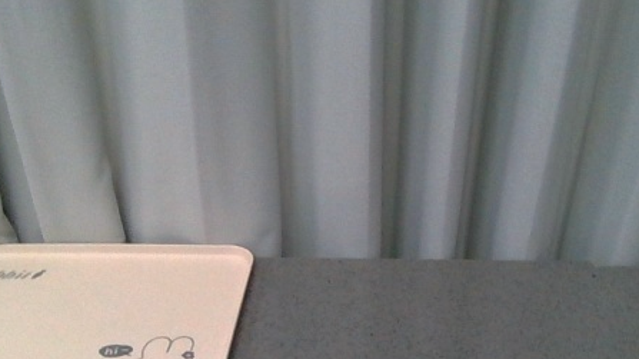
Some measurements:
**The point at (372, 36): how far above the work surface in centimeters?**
25.9

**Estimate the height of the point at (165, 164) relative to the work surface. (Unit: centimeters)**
12.3

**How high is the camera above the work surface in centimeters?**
34.8

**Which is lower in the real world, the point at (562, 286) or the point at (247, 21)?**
point at (562, 286)

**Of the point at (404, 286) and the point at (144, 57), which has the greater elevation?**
point at (144, 57)

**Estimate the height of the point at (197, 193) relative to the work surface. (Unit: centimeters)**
8.8

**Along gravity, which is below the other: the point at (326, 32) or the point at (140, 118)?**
point at (140, 118)

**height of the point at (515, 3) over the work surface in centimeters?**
28.5

